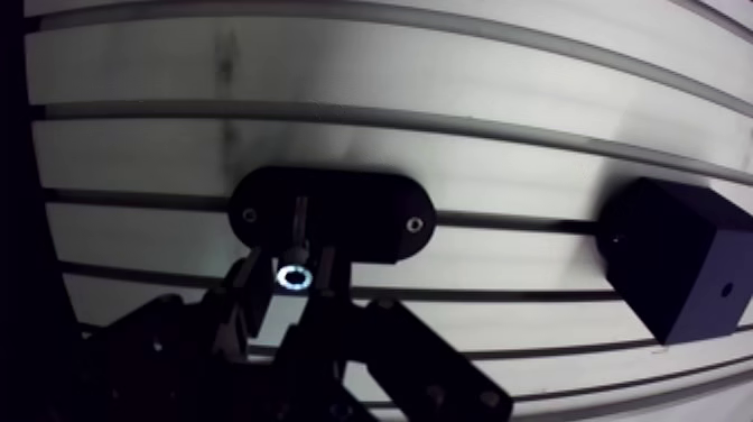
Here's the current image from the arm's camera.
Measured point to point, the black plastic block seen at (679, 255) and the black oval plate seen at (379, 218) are 16.4 cm apart.
